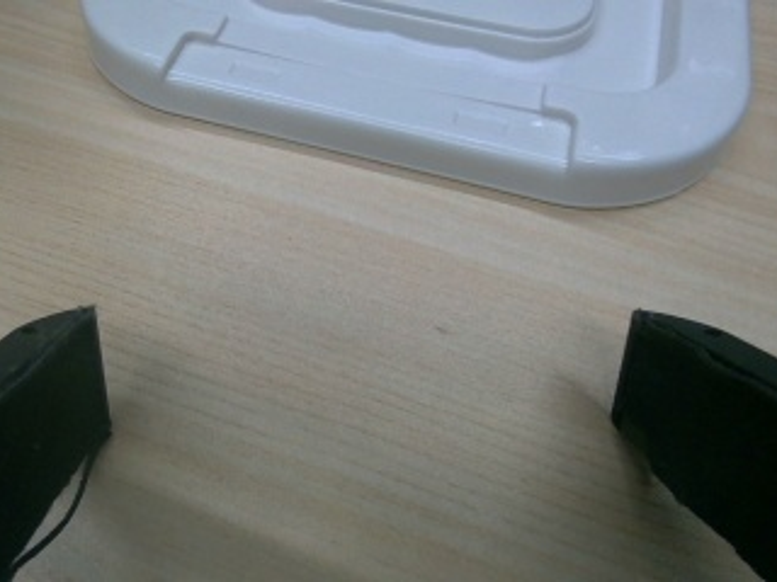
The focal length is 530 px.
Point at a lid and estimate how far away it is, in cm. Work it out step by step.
Location: (430, 73)
Edges: (144, 104), (746, 104)
Size in pixels = 746 − 144 = 602 px
Real size ≈ 13.9 cm
Depth = focal length × real size ÷ size in pixels = 530 × 13.9 ÷ 602 = 12.2 cm
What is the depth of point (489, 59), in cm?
13.0
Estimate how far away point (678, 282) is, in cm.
10.9
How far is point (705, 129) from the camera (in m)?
0.11
